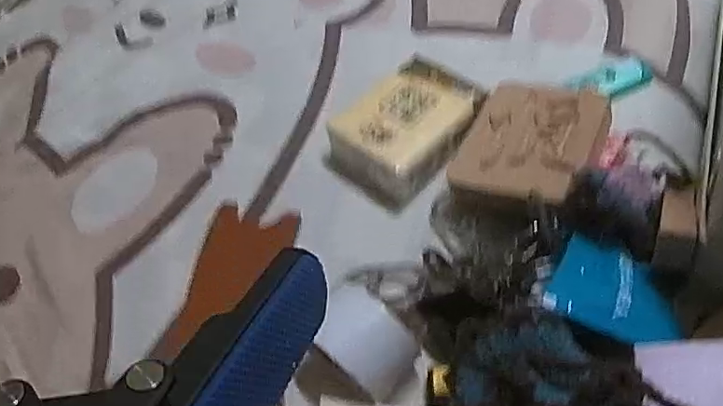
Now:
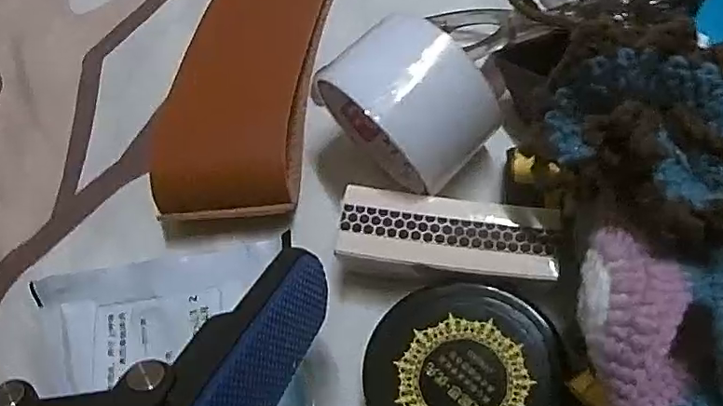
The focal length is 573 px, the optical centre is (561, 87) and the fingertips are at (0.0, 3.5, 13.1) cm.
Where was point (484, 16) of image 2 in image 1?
[409, 267]
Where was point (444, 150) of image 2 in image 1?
[384, 376]
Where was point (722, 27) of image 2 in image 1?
[571, 287]
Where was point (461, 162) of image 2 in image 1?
[397, 378]
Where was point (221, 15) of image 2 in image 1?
[210, 258]
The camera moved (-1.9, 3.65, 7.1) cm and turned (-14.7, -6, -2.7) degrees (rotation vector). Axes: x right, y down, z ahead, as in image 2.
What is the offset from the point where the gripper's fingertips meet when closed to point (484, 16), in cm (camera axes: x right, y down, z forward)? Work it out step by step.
Match in image 1: (409, 267)
Lens distortion: too large to triangulate
Depth by eye: about 18.2 cm
Right of the camera = (x - centre x) * depth / focal length = (484 - 561) * 18.2 / 573 = -2.4 cm
Down from the camera = (y - centre y) * depth / focal length = (16 - 87) * 18.2 / 573 = -2.3 cm
Offset = (right, down, depth) - fingertips = (-2.4, -2.3, 18.2) - (0.0, 3.5, 13.1) = (-2.4, -5.8, 5.1) cm
Between the fingers? no
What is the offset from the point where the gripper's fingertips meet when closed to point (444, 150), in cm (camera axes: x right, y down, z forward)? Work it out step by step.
Match in image 1: (384, 376)
Lens distortion: too large to triangulate
Depth by eye: about 13.7 cm
Right of the camera = (x - centre x) * depth / focal length = (444 - 561) * 13.7 / 573 = -2.8 cm
Down from the camera = (y - centre y) * depth / focal length = (150 - 87) * 13.7 / 573 = 1.5 cm
Offset = (right, down, depth) - fingertips = (-2.8, 1.5, 13.7) - (0.0, 3.5, 13.1) = (-2.8, -2.0, 0.6) cm
Between the fingers? maybe
